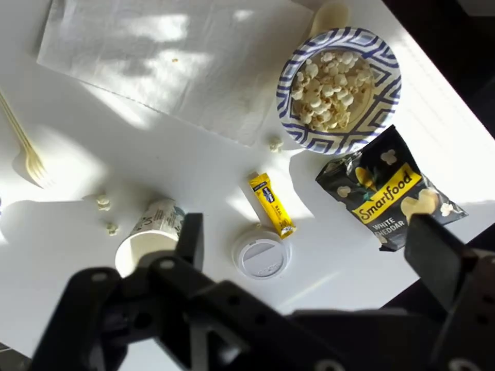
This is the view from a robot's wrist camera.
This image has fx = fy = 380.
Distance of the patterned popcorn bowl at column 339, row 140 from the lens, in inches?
about 19.4 in
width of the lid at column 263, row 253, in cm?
about 8.2 cm
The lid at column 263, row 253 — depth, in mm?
about 570 mm
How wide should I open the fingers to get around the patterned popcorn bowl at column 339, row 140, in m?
about 0.150 m
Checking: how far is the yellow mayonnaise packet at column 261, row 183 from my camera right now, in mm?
about 525 mm
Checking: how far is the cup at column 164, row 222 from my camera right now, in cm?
about 46.5 cm
